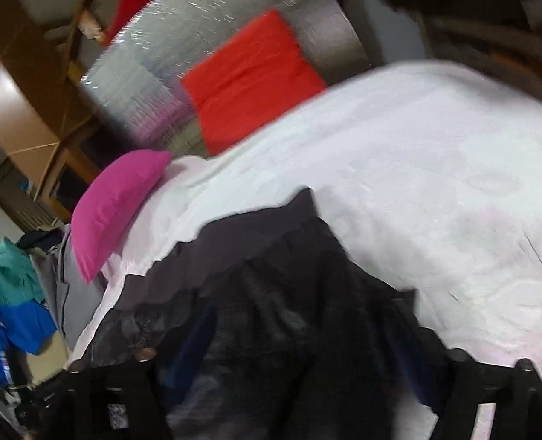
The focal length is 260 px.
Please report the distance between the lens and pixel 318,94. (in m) 0.65 m.
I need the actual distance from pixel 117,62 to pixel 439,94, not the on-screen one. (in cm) I'd say 104 cm.
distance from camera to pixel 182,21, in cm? Roughly 67 cm from the viewpoint.
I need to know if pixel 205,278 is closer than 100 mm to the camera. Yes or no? no
